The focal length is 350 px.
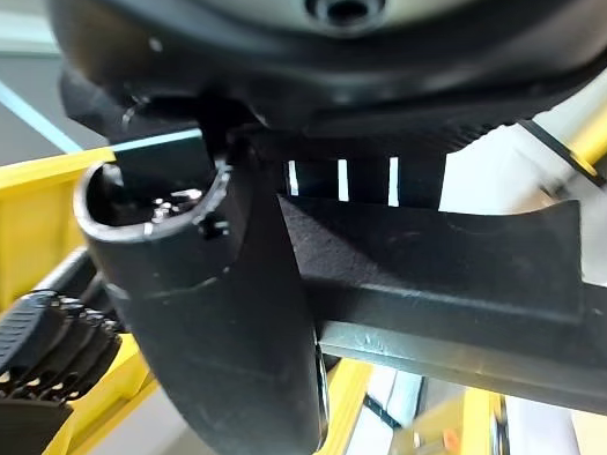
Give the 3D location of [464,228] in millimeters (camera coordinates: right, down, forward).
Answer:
(41, 0, 86)

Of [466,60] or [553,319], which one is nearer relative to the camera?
[466,60]

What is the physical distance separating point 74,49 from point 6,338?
16.1 centimetres

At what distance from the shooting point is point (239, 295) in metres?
0.061

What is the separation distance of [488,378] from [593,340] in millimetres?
23

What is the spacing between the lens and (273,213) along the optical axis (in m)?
0.066

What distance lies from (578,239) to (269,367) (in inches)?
3.07

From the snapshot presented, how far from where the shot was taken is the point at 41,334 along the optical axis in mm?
163

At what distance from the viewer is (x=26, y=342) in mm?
159

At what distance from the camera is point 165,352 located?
67mm

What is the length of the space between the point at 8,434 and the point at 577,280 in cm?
22.5

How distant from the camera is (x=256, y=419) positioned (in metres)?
0.078

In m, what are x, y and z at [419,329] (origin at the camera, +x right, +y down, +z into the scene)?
(0.027, 0.023, 0.078)

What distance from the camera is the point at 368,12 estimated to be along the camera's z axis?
1.75 inches

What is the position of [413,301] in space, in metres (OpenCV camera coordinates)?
(0.025, 0.017, 0.077)

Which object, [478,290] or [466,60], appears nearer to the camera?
[466,60]

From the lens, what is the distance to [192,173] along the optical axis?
0.058 meters

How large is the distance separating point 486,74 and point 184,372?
74 mm

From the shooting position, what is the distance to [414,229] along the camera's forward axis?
0.089 m

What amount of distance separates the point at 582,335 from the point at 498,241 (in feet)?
0.086

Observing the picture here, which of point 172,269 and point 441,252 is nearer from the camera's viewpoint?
point 172,269
